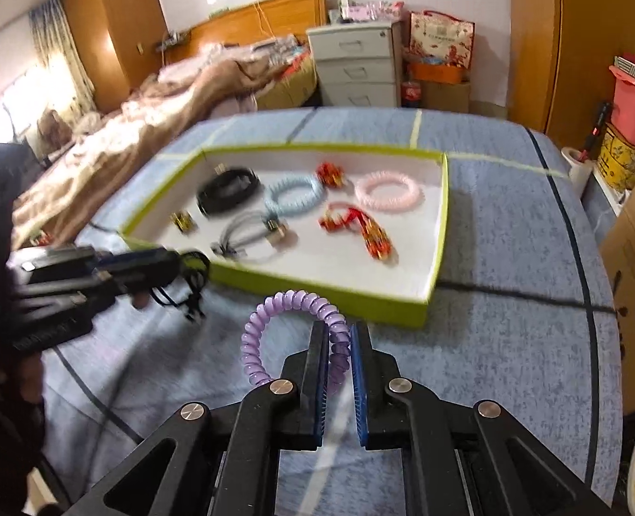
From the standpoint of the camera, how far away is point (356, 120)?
0.344m

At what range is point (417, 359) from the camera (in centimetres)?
14.5

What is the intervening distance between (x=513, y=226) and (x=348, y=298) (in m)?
0.150

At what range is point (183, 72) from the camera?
58.13 inches

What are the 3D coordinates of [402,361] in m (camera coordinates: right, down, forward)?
(0.046, 0.057, 0.147)

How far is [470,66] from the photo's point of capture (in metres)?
1.204

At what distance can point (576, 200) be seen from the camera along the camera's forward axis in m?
0.191

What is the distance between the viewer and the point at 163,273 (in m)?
0.153

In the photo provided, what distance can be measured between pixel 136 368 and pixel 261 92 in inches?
42.48

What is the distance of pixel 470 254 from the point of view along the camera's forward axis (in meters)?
0.182

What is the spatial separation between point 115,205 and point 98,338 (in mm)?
233

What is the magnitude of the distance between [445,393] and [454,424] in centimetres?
7.8

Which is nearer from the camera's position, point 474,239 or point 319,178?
point 474,239

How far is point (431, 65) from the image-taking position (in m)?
1.143

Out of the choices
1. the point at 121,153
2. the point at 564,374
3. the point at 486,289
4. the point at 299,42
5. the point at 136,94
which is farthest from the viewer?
the point at 136,94

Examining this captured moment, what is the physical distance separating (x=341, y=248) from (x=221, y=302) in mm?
94

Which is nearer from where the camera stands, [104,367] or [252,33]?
[104,367]

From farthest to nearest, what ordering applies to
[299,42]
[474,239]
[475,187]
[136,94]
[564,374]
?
[136,94] > [299,42] > [475,187] > [474,239] > [564,374]

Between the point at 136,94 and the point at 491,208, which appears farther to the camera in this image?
the point at 136,94

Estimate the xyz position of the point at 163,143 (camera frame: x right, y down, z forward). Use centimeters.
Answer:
(-43.6, -31.7, 67.8)

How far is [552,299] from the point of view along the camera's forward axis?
0.467 feet

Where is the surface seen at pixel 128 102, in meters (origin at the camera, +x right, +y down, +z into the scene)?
(-1.316, -1.051, 1.447)

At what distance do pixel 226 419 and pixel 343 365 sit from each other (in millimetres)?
62
